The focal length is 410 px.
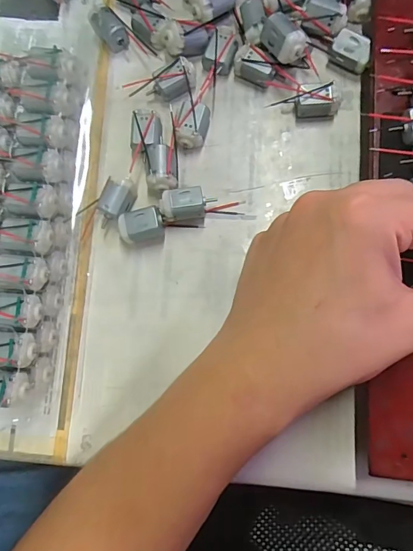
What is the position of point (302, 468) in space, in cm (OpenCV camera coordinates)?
(5.5, 11.1, 23.4)

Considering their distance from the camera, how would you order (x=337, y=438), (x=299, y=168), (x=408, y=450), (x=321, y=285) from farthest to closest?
(x=299, y=168)
(x=337, y=438)
(x=408, y=450)
(x=321, y=285)

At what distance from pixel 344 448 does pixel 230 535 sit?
14.7cm

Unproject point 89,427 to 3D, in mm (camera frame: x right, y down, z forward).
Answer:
(-72, 93, 250)

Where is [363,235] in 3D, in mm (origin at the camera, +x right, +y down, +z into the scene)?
(61, -16, 159)

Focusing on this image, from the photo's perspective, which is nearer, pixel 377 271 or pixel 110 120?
pixel 377 271

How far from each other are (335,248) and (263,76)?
15.9 centimetres

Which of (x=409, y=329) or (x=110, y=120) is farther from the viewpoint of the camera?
(x=110, y=120)

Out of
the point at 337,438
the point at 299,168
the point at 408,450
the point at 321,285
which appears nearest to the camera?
the point at 321,285

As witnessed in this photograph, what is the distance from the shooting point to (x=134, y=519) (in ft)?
0.609

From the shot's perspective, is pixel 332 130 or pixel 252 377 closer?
pixel 252 377

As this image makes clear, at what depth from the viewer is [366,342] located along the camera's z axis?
0.529ft

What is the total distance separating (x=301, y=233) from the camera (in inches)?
6.87

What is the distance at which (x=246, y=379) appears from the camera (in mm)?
168

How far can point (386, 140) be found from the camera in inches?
9.27

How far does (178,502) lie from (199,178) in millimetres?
187

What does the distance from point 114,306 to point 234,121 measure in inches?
5.74

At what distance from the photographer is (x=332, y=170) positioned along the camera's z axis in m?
0.262

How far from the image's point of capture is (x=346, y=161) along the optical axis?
0.860 ft

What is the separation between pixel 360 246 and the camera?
0.522 feet

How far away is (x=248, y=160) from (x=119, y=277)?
114 mm

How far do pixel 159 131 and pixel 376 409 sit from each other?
0.689ft

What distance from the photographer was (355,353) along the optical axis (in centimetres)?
16.1
